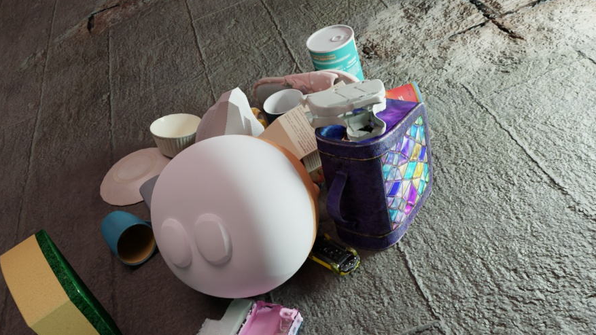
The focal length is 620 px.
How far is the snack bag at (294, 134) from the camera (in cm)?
114.1
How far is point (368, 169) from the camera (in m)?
0.954
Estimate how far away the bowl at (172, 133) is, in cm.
138.2
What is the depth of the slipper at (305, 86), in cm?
132.2
